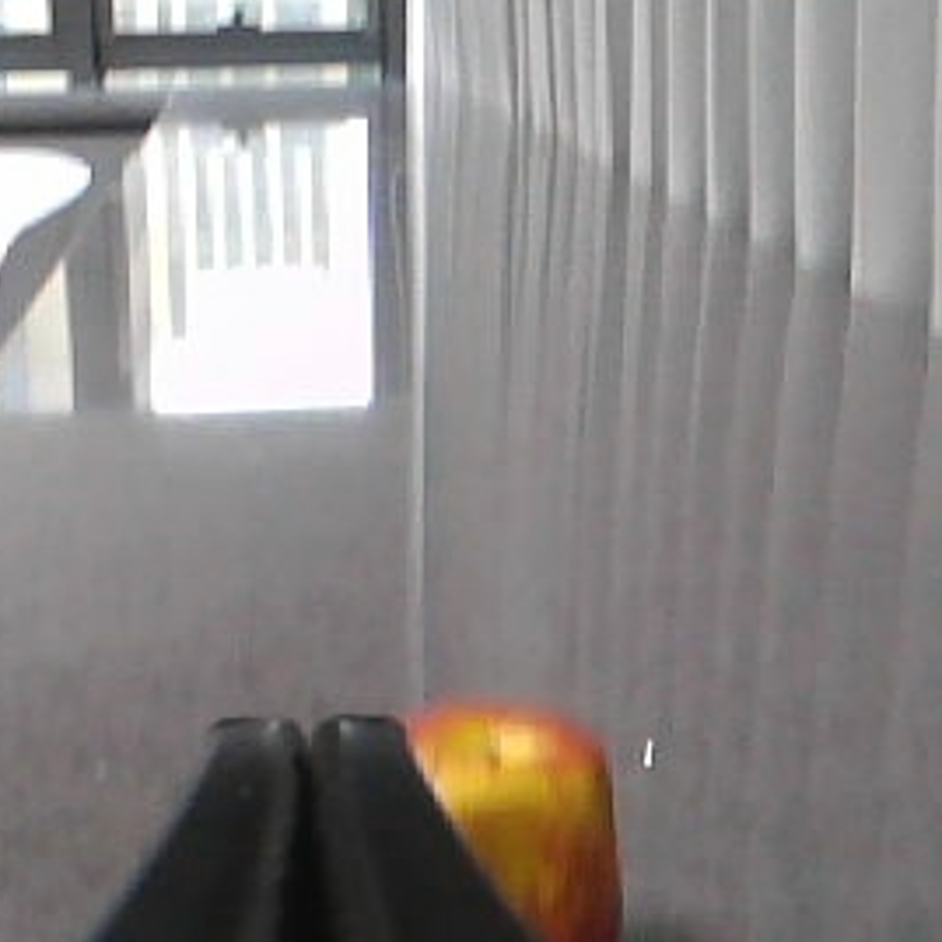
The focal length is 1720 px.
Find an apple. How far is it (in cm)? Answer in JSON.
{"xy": [516, 772], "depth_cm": 39.9}
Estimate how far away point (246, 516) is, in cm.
82.3
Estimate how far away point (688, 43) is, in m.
1.778
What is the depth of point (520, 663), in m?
0.640
